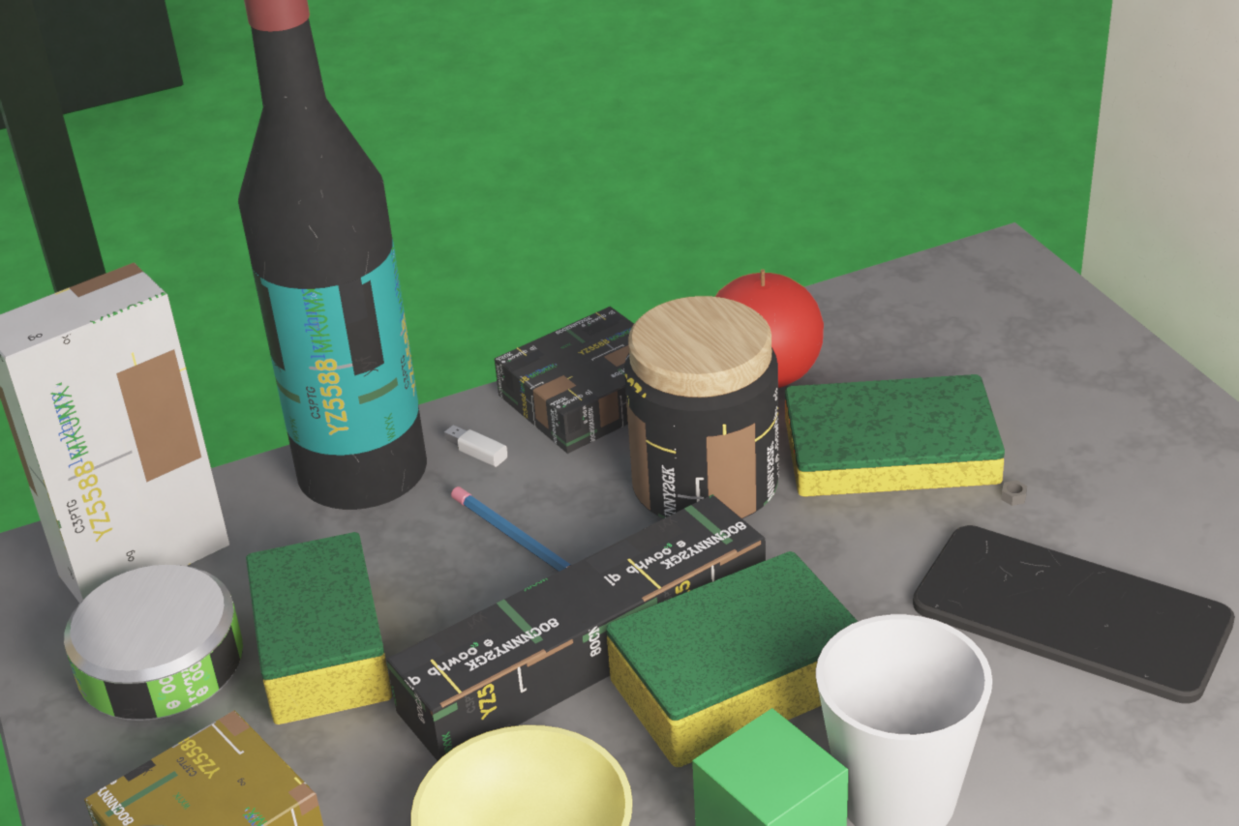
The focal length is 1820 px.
Based on this photo, what's the distance between the sponge at x=317, y=628 and the point at x=194, y=234, in meters? Reply in plain English. Answer: Estimated: 2.10 meters.
What's the depth of the plug at x=477, y=445 in this frame, in meters? Reply in plain English. Answer: It's 1.06 meters away.
How much distance lies between the box at x=108, y=429 and the plug at x=477, y=445, point to point, in meters? Reply in plain English. Answer: It comes to 0.22 meters.
how far the point at x=659, y=662 from the point at x=262, y=442
Measure in meters. Reply in plain English. Answer: It comes to 1.67 meters.
